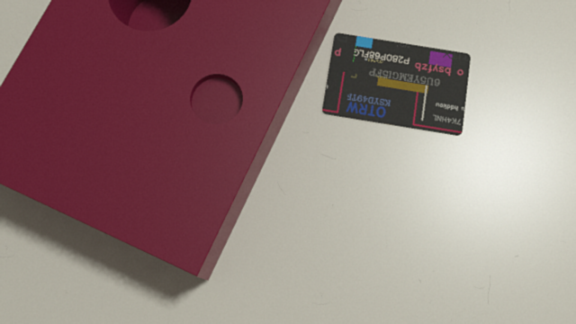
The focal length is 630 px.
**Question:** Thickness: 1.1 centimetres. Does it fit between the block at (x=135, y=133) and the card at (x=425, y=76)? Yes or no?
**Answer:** No

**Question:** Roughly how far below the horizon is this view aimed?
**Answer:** Approximately 77°

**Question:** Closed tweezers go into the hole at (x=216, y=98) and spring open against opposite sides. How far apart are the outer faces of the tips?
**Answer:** Approximately 2.8 centimetres

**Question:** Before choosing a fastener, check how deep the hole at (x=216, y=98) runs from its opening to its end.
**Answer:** Approximately 0.6 centimetres

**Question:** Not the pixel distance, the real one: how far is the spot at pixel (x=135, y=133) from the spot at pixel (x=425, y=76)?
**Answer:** Approximately 17.9 centimetres

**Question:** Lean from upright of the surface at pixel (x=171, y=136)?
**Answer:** Approximately 90°

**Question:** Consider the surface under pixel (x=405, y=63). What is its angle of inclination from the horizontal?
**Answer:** Approximately 0°

